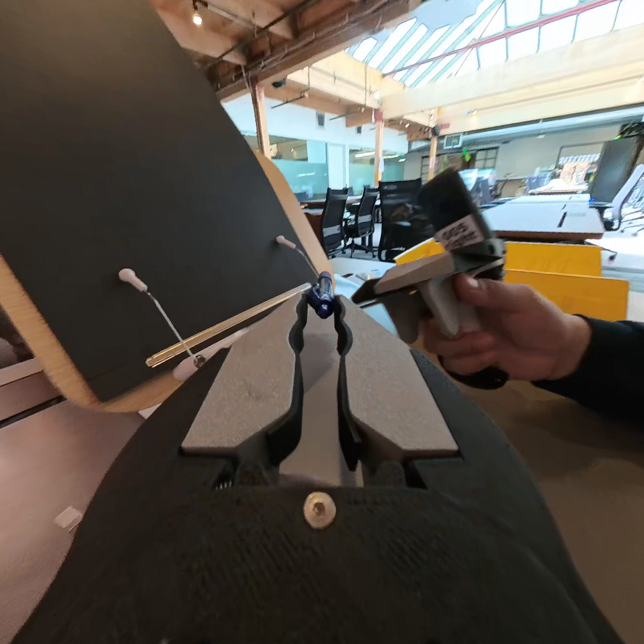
The z-distance from the camera to the spot at pixel (245, 61) is 4.84 m.
Judging by eye, the spot at pixel (410, 309) is 0.23 m from the camera.
The spot at pixel (628, 44) sits 4.12 m from the camera.
Of the spot at pixel (396, 233) and the spot at pixel (630, 249), the one with the larger depth is the spot at pixel (630, 249).
The distance between the camera and the spot at pixel (294, 371) comes out to 0.09 m.
The z-distance from the camera to the spot at pixel (613, 297) is 0.32 m.
